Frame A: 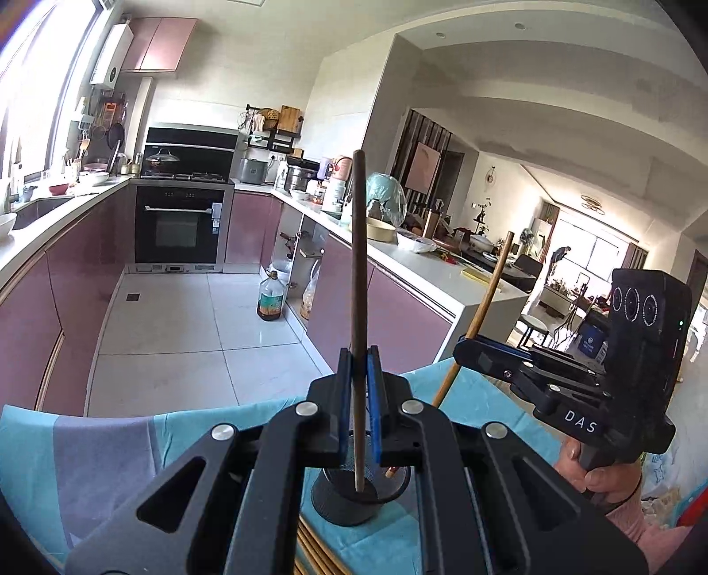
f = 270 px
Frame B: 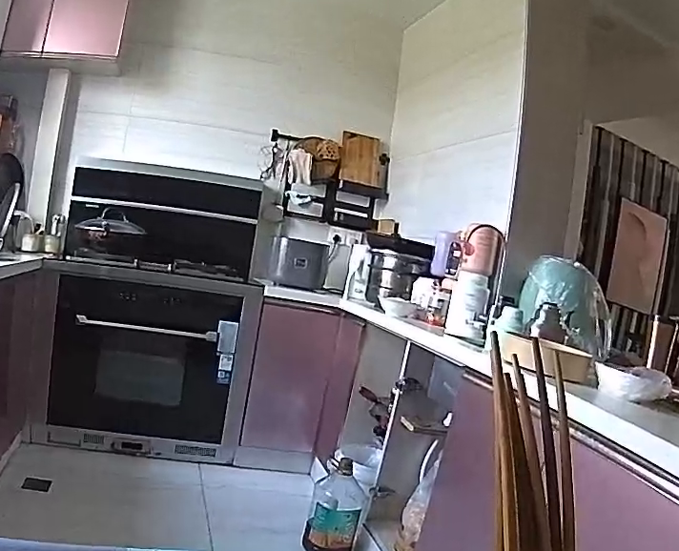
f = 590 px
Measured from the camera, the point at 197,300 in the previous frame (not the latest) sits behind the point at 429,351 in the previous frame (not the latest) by 3.0 ft.
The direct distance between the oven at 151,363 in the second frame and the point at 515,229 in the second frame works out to 5.0 ft.
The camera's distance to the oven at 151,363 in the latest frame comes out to 7.6 ft.
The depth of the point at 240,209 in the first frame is 6.8 ft.
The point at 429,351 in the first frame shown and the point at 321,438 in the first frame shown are 2.7 ft apart.
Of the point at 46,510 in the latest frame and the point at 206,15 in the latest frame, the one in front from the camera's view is the point at 46,510 in the latest frame.
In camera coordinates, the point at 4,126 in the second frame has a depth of 8.0 ft.
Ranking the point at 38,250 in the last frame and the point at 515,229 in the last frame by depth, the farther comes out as the point at 38,250 in the last frame.
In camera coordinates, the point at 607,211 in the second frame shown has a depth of 11.9 ft.
